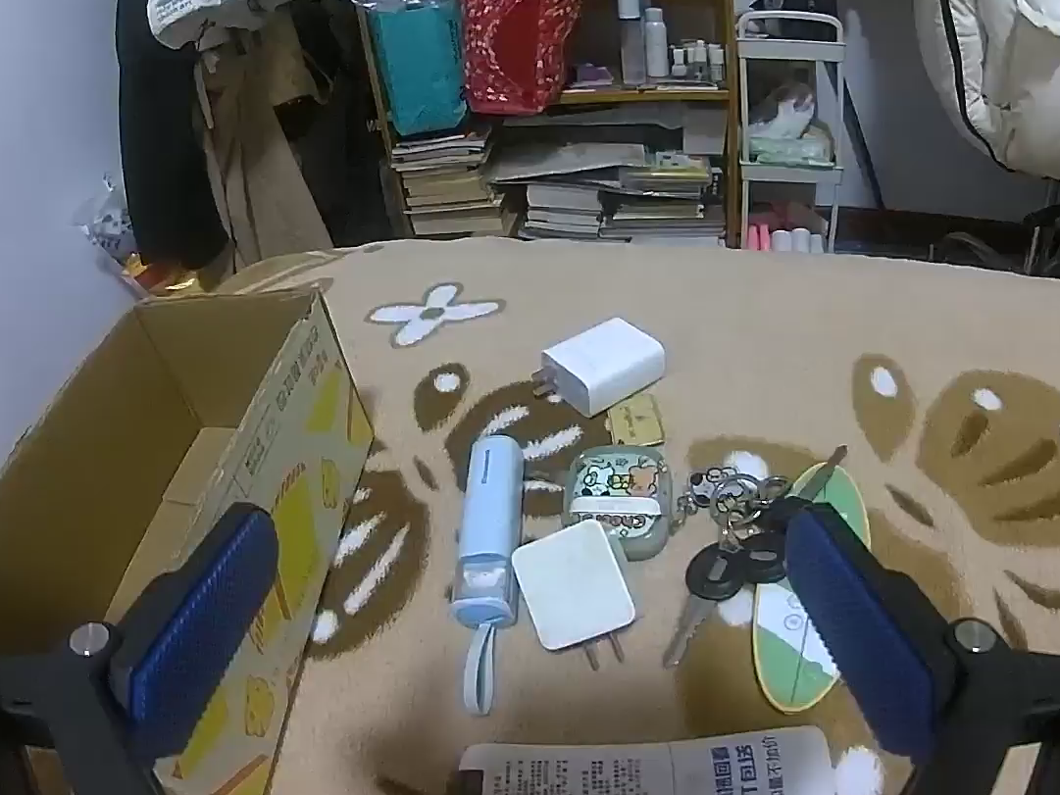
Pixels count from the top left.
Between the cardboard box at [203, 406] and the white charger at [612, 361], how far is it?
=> approx. 27.9 centimetres
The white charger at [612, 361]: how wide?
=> approx. 7.2 centimetres
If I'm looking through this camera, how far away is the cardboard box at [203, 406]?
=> approx. 37.2 centimetres
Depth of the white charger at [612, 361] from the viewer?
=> approx. 37.1 centimetres
